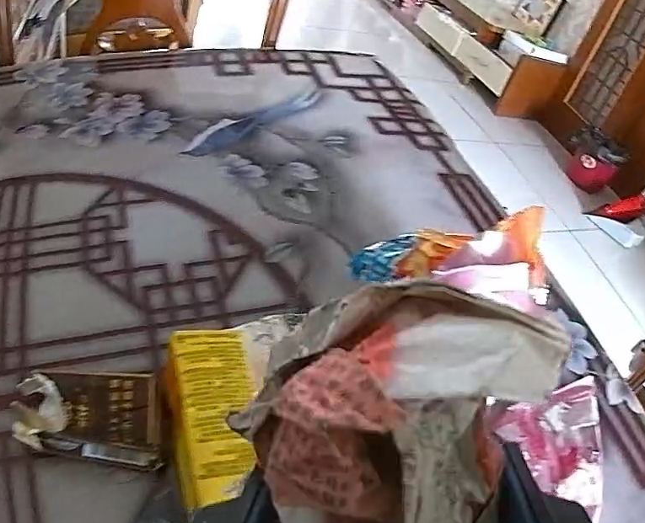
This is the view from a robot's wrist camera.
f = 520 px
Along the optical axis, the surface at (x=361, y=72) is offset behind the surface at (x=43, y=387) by 41 cm.
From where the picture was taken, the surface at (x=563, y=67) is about 242 cm away.
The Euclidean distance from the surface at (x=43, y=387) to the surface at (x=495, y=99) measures 281 cm.
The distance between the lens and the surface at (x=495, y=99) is 265 cm.
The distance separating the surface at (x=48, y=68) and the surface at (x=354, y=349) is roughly 61 cm.
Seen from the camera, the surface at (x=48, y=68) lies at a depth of 53 cm.
